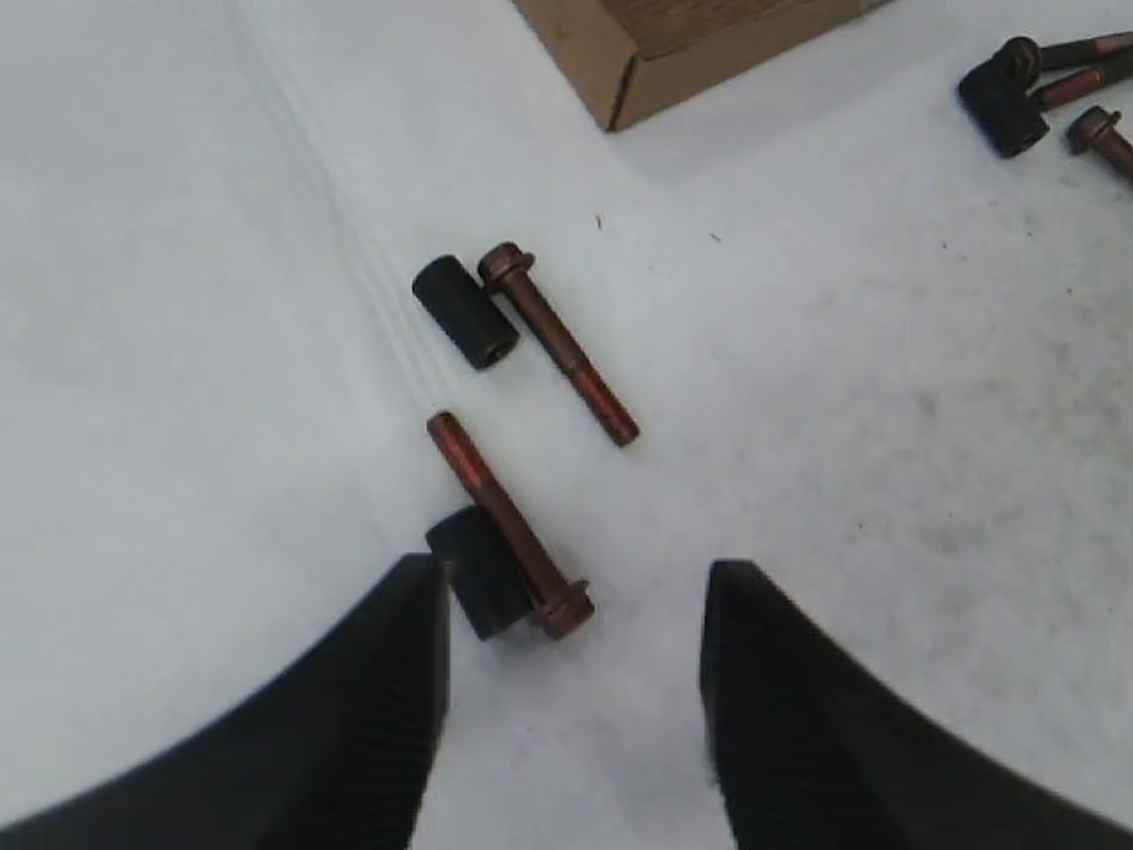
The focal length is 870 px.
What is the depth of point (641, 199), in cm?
30.8
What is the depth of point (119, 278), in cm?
27.0
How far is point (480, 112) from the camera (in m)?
0.308
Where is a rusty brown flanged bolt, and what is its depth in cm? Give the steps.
Position in the image: (505, 266)
Edge pixels: (494, 248), (612, 439)
Size in the image = sqrt((612 - 494)^2 + (439 - 248)^2) = 225 px
Real size ≈ 7.1 cm
Distance from the camera = focal length * real size / size in the image = 870 * 7.1 / 225 = 27.5 cm
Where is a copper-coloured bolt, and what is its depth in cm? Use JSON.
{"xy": [1094, 131], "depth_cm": 33.3}
